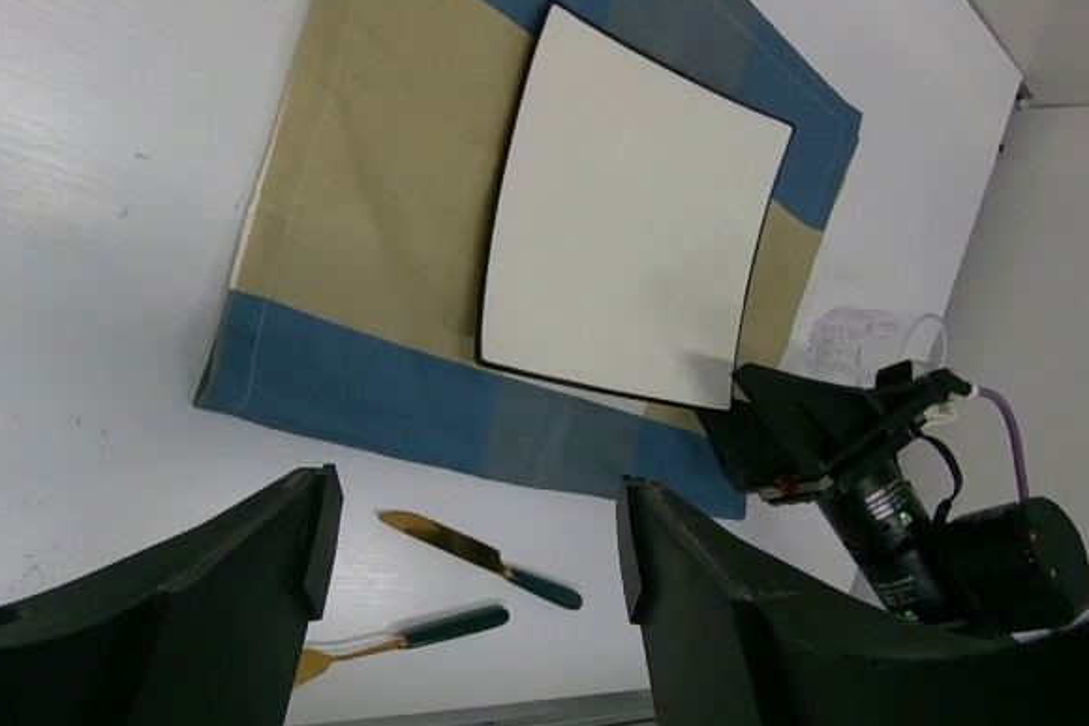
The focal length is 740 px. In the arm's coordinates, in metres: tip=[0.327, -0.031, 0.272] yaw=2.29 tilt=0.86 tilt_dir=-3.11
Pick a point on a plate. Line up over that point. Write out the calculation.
Plate: pixel (635, 231)
Spot straight below the gripper: (171, 330)
Offset right in the picture ≈ 0.300 m
Offset up in the picture ≈ 0.045 m
Picture right, in the arm's axes = (cos(yaw), sin(yaw)) = (cos(2.29), sin(2.29)) = (-0.659, 0.752)
Picture up, in the arm's axes = (-sin(yaw), cos(yaw)) = (-0.752, -0.659)
Move = offset right × picture right + offset up × picture up = 0.300 × (-0.659, 0.752) + 0.045 × (-0.752, -0.659) = (-0.232, 0.196) m
New position = tip + move = (0.327, -0.031) + (-0.232, 0.196) = (0.095, 0.165) m
Distance to move = √((-0.232)² + 0.196²) = 0.304 m
Lined up before the move (within 0.02 m)? 0.304 ≥ 0.02, so no
